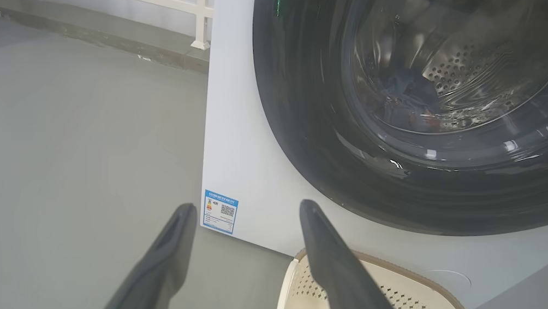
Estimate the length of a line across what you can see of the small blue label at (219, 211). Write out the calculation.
Real size ~ 6.3 cm
Endpoints: (204, 209), (235, 215)
Size in pixels = sqrt((235 - 204)**2 + (215 - 209)**2) = 32 px
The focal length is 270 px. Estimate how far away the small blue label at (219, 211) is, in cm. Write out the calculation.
Distance = focal length * real size / size in pixels = 270 * 6.3 / 32 = 53.2 cm
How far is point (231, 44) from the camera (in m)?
0.315
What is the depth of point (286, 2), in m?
0.253
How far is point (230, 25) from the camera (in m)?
0.303
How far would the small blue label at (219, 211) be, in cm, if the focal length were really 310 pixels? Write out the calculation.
Distance = focal length * real size / size in pixels = 310 * 6.3 / 32 = 61.0 cm
